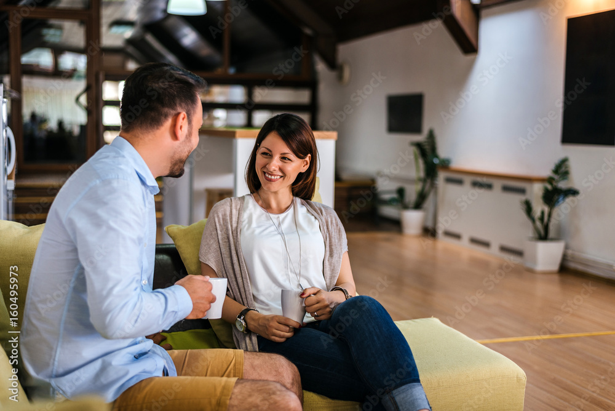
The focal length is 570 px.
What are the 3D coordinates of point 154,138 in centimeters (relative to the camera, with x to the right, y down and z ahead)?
(-34, -15, 127)

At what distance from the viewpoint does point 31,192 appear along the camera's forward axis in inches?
273

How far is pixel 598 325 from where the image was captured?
3.45 metres

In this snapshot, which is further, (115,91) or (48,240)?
(115,91)

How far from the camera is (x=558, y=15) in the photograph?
16.1ft

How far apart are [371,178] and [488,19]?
295cm

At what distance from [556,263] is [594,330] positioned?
5.12ft

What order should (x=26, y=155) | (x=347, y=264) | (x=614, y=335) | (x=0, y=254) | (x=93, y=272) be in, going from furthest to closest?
1. (x=26, y=155)
2. (x=614, y=335)
3. (x=347, y=264)
4. (x=0, y=254)
5. (x=93, y=272)

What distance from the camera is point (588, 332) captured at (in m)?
3.32

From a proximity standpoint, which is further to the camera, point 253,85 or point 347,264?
point 253,85

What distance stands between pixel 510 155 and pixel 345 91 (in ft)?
13.0

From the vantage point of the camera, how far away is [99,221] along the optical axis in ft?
3.59

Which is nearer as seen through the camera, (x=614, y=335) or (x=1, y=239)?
(x=1, y=239)

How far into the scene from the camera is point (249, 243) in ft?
6.03

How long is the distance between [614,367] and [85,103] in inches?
302

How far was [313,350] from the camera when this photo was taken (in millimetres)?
1665

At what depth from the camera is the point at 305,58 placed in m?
9.40

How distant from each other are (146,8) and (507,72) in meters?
5.71

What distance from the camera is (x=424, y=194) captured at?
22.1 ft

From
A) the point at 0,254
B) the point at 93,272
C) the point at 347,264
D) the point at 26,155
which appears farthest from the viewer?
the point at 26,155

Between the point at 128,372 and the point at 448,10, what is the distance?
17.3 ft

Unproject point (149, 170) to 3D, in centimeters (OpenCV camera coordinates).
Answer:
(-35, -8, 125)

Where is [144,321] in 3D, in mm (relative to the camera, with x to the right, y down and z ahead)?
(-316, 226, 1114)
